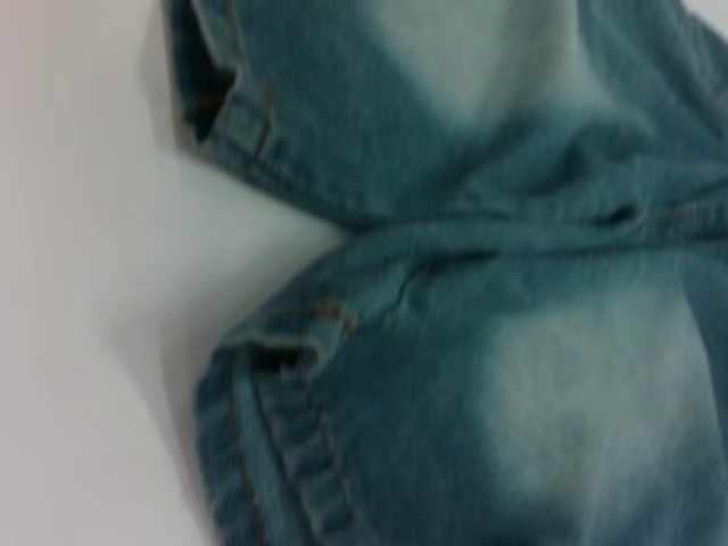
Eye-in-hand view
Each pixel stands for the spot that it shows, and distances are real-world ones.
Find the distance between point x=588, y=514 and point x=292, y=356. 15.7 cm
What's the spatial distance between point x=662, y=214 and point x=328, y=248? 25.7 cm
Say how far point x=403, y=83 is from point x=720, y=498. 26.0 cm
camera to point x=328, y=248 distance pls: 23.2 cm
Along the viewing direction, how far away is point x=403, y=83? 28.0 cm
